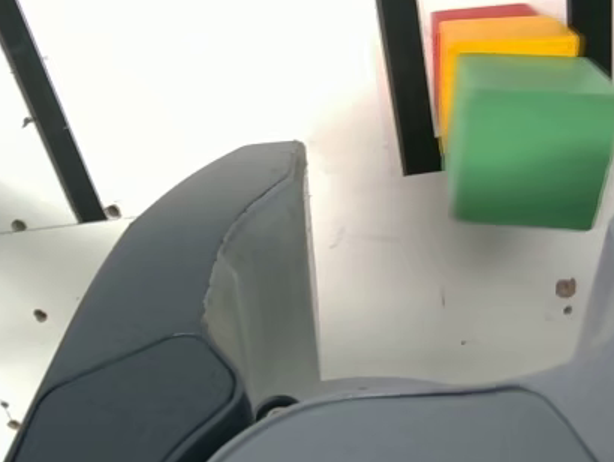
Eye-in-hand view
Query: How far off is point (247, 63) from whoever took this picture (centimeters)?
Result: 27.7 centimeters
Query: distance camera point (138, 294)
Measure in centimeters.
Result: 8.3 centimeters
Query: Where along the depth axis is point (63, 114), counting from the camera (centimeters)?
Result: 30.5 centimeters
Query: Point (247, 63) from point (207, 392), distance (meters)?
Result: 0.232 meters
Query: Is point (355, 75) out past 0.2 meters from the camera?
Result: yep
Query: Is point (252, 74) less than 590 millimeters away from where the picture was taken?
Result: yep
